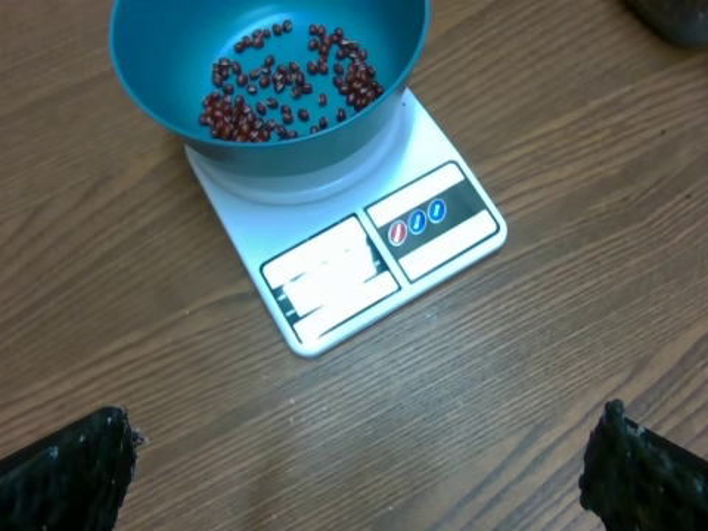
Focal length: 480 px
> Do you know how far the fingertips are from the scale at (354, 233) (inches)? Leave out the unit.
8.1
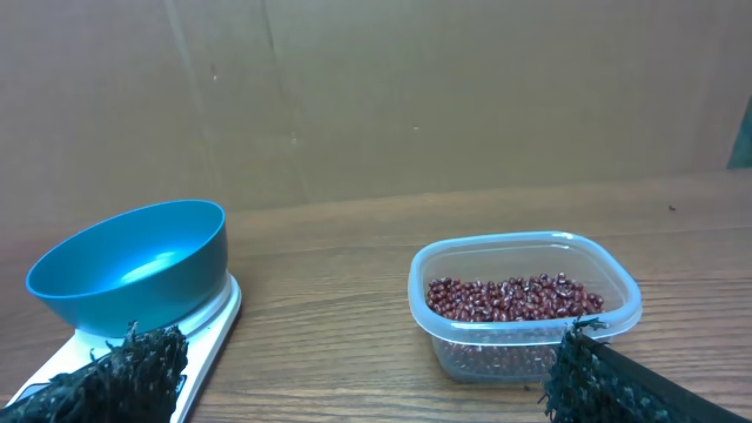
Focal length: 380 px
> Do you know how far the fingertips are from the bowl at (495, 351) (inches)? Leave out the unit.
7.9
